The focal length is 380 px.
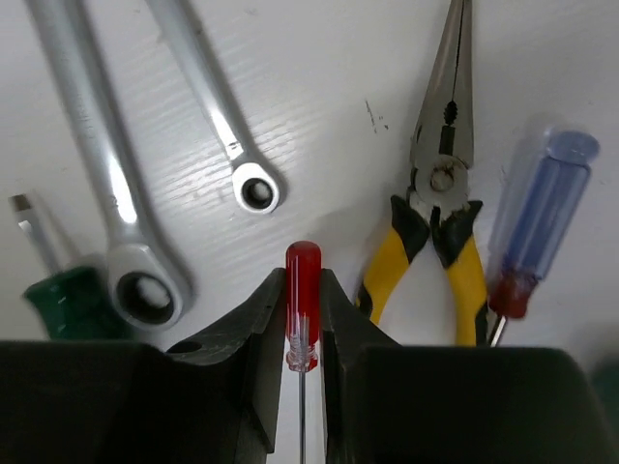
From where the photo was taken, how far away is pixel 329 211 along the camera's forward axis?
15.8cm

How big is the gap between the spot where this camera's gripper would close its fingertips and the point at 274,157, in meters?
0.050

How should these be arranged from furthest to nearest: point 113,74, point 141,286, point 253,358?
point 141,286
point 113,74
point 253,358

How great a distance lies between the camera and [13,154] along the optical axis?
0.165 m

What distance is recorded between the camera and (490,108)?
0.451 ft

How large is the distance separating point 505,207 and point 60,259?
20.2 centimetres

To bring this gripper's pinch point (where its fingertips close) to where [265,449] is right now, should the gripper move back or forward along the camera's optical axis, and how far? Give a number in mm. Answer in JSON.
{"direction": "back", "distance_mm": 60}

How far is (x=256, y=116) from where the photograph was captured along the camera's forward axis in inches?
5.82

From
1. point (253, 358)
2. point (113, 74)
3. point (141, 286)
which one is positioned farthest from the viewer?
point (141, 286)

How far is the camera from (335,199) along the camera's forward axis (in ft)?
0.511

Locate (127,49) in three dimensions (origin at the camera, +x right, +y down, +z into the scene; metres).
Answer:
(-0.073, -0.069, 0.144)

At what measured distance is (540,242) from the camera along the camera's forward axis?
0.453 feet

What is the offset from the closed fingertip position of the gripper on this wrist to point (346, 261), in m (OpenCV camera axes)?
(0.018, -0.005, 0.015)

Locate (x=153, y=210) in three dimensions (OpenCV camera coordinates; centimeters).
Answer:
(-7.2, -0.8, 16.6)

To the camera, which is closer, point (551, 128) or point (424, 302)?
point (551, 128)

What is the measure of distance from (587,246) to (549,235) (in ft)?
0.094

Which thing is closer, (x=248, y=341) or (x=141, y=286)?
(x=248, y=341)

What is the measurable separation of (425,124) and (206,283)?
117 mm

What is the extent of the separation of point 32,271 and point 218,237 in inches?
3.92

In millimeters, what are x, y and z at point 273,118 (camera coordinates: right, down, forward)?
(-17, -43, 147)

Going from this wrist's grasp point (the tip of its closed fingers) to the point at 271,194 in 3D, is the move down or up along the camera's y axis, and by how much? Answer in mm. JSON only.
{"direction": "up", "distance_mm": 33}

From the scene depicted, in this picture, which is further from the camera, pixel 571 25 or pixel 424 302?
pixel 424 302

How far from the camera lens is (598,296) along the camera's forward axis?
0.157 m

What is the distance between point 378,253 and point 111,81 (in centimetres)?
12.7

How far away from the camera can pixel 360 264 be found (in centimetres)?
16.4

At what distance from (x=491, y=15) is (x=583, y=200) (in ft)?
0.253

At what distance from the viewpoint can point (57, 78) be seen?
14.8 centimetres
